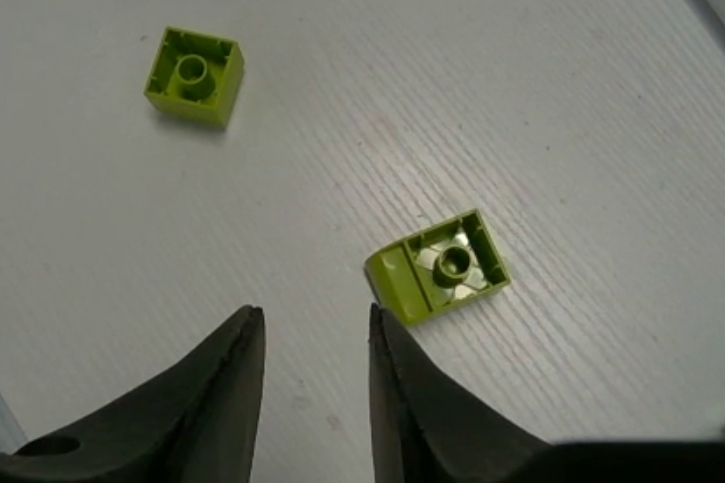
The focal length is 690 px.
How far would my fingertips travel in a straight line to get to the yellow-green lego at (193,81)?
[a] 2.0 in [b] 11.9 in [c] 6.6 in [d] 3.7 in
[c]
